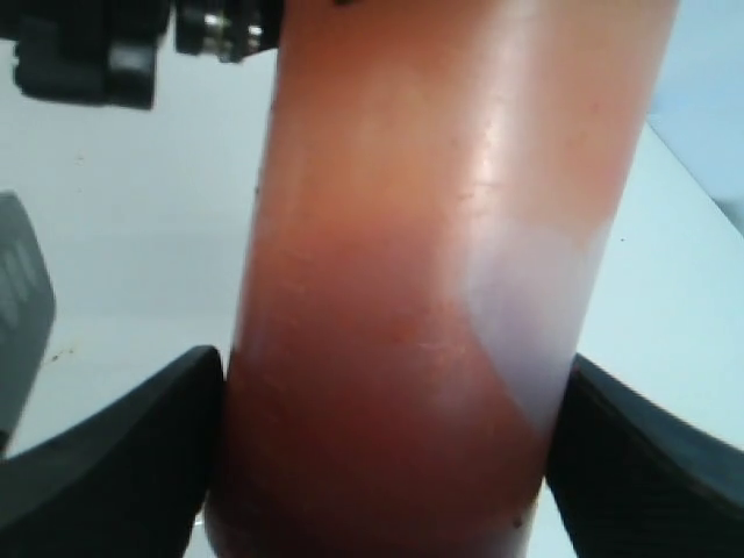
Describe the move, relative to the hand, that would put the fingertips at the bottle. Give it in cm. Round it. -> To bring the fingertips to the bottle, the gripper must move 1 cm right, 6 cm up and 2 cm back.
